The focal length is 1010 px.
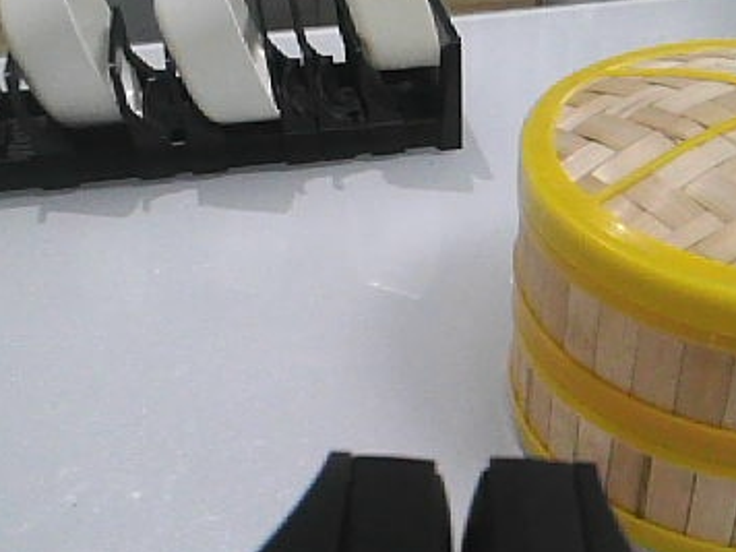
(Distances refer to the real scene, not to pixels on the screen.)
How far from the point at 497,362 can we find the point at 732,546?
16.2 centimetres

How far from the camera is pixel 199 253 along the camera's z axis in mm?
616

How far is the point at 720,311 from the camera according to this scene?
33.5 centimetres

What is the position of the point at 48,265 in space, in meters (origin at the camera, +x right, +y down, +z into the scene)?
(-0.185, -0.006, 0.613)

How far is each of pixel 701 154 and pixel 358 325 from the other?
0.229m

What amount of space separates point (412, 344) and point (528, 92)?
1.016 feet

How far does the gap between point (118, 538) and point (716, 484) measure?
249 millimetres

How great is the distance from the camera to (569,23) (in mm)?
871

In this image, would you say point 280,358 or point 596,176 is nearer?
point 596,176

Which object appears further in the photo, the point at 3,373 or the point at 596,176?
the point at 3,373

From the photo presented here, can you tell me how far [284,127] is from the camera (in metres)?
0.687

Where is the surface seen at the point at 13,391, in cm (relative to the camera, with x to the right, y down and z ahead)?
(-17.5, 5.8, 52.1)

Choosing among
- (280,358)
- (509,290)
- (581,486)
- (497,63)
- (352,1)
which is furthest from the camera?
(497,63)

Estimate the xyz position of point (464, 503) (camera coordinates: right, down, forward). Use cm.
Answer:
(4.2, 10.0, 44.3)

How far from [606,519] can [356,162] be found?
1.984ft

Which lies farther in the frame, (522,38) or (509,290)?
(522,38)

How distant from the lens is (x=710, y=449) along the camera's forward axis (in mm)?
370

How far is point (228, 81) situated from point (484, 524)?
578 millimetres

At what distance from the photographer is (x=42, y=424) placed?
1.642ft

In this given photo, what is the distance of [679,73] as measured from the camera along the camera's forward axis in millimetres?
438

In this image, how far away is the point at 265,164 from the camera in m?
0.694

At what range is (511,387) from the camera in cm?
48.3

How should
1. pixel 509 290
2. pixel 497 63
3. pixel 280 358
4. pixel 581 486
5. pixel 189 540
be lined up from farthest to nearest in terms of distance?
pixel 497 63, pixel 509 290, pixel 280 358, pixel 189 540, pixel 581 486
